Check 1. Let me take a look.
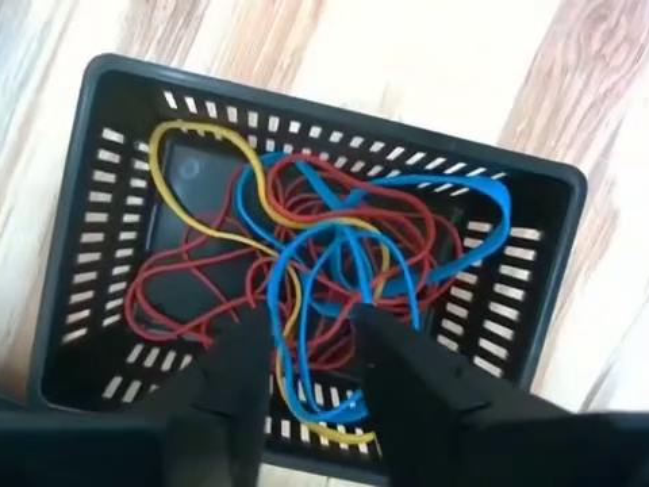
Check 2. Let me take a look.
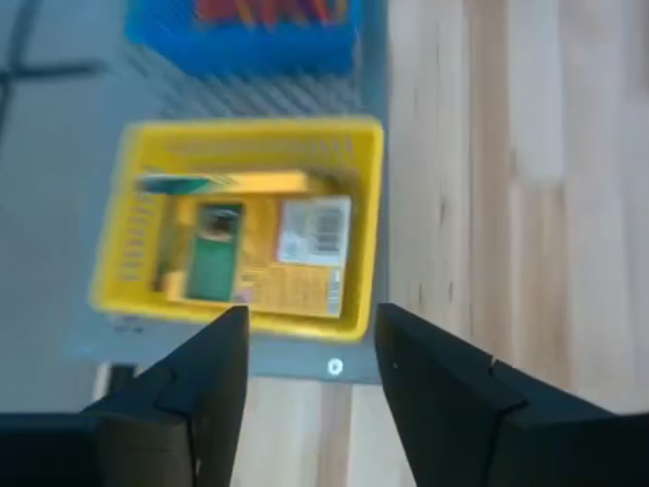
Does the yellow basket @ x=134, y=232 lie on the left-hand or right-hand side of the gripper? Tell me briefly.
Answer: Hmm, left.
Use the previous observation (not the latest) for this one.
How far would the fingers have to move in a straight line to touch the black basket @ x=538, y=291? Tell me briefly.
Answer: approx 7.9 cm
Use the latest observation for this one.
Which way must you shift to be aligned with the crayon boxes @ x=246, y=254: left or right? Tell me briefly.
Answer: left
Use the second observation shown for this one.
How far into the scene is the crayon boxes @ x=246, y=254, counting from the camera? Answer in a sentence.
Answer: It's about 26.1 cm away.
